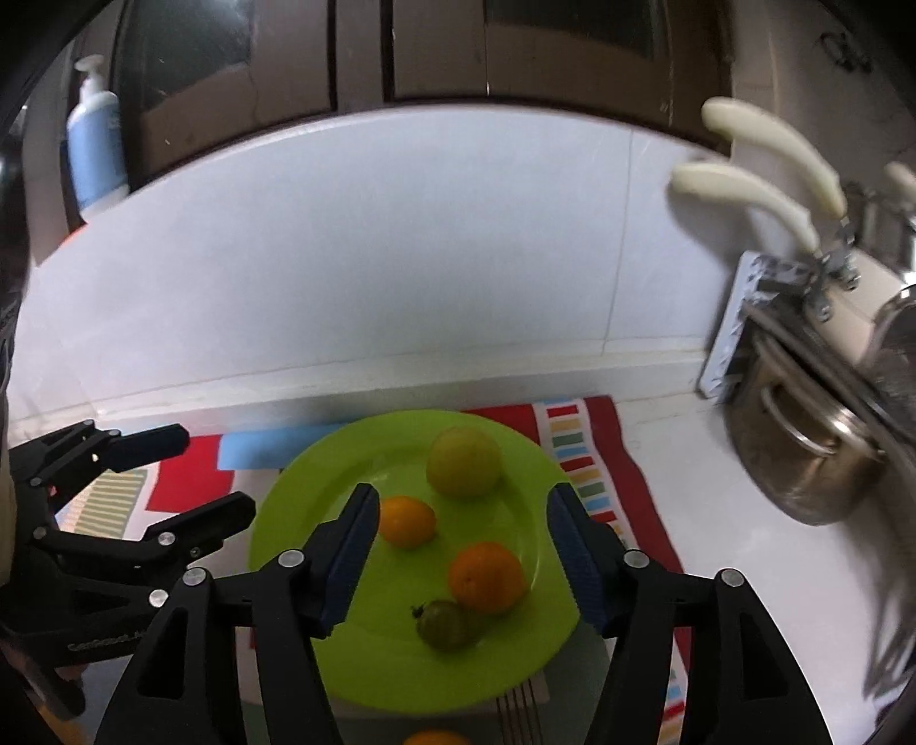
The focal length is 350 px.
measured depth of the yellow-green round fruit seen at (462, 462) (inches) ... 9
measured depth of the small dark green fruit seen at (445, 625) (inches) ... 6
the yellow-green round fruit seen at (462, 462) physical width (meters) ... 0.05
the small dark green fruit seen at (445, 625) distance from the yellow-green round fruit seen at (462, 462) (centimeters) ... 10
